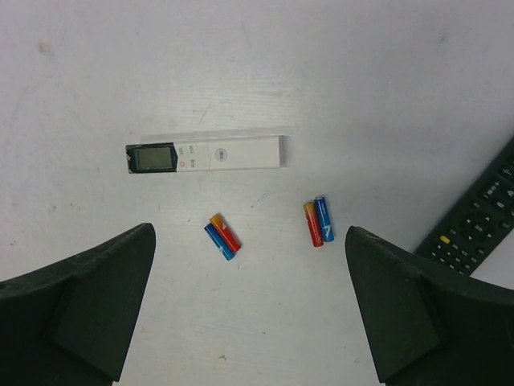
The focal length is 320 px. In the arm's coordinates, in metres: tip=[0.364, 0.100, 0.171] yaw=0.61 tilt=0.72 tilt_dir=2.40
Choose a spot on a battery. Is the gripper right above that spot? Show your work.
Battery: pixel (320, 203)
Spot straight below the gripper: (283, 183)
Gap right in the picture ≈ 0.035 m
Gap up in the picture ≈ -0.017 m
Picture right, in the arm's axes = (cos(yaw), sin(yaw)) = (cos(0.61), sin(0.61)) = (0.820, 0.573)
Picture up, in the arm's axes = (-sin(yaw), cos(yaw)) = (-0.573, 0.820)
Move = gap right * picture right + gap up * picture up = 0.035 * (0.820, 0.573) + (-0.017) * (-0.573, 0.820) = (0.038, 0.006) m
New position = tip + move = (0.364, 0.100) + (0.038, 0.006) = (0.402, 0.106) m
Length of the move = sqrt(0.038^2 + 0.006^2) = 0.038 m
Lined up (within 0.02 m)? 0.038 >= 0.02, so no
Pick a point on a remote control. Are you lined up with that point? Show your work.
Remote control: pixel (479, 221)
Spot straight below the gripper: (283, 183)
Gap right in the picture ≈ 0.167 m
Gap up in the picture ≈ -0.025 m
Picture right, in the arm's axes = (cos(yaw), sin(yaw)) = (cos(0.61), sin(0.61)) = (0.820, 0.573)
Picture up, in the arm's axes = (-sin(yaw), cos(yaw)) = (-0.573, 0.820)
Move = gap right * picture right + gap up * picture up = 0.167 * (0.820, 0.573) + (-0.025) * (-0.573, 0.820) = (0.151, 0.075) m
New position = tip + move = (0.364, 0.100) + (0.151, 0.075) = (0.515, 0.175) m
Length of the move = sqrt(0.151^2 + 0.075^2) = 0.169 m
Lined up (within 0.02 m)? 0.169 >= 0.02, so no
